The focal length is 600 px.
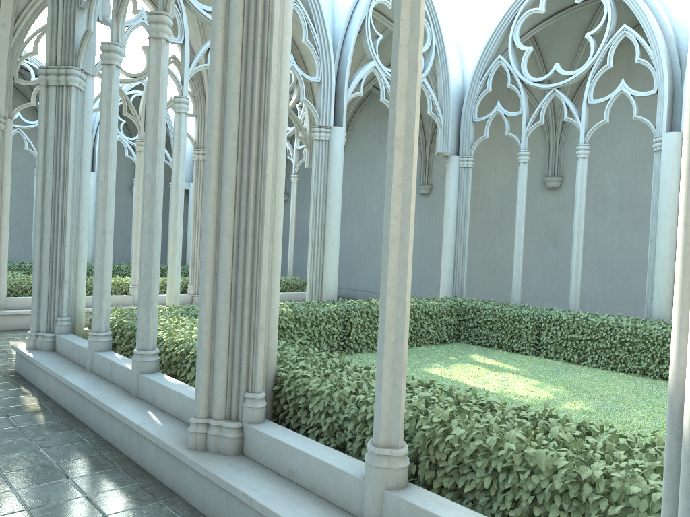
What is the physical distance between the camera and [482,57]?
13.1 metres

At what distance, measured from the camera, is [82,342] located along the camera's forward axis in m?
7.29

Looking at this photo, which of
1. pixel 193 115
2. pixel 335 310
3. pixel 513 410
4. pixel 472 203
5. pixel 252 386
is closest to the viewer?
pixel 513 410

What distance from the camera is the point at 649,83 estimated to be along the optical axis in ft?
47.6

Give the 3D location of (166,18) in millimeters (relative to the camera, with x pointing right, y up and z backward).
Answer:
(-1713, 2301, -5723)

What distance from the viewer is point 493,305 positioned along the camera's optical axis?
1171 centimetres

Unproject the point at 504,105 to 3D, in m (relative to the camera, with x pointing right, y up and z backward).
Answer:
(4.69, 4.51, -17.60)

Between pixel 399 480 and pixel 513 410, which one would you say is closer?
pixel 399 480

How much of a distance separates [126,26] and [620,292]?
41.3 ft

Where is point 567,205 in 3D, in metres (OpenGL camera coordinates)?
(5.98, 1.42, -16.04)

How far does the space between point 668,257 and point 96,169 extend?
18.1 m

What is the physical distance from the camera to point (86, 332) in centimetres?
826

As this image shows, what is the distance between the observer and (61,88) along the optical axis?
778 centimetres

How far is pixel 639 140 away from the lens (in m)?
14.7

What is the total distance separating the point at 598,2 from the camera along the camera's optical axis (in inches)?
522

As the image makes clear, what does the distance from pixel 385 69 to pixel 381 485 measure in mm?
9835

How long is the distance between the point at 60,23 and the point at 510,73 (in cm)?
875

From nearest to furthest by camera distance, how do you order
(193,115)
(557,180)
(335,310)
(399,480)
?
(399,480), (335,310), (193,115), (557,180)

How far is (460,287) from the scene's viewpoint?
13.4 metres

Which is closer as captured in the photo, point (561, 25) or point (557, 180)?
point (561, 25)

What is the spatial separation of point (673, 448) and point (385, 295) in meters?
1.55

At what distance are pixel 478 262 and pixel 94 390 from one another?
13.9 metres

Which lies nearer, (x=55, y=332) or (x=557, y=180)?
(x=55, y=332)
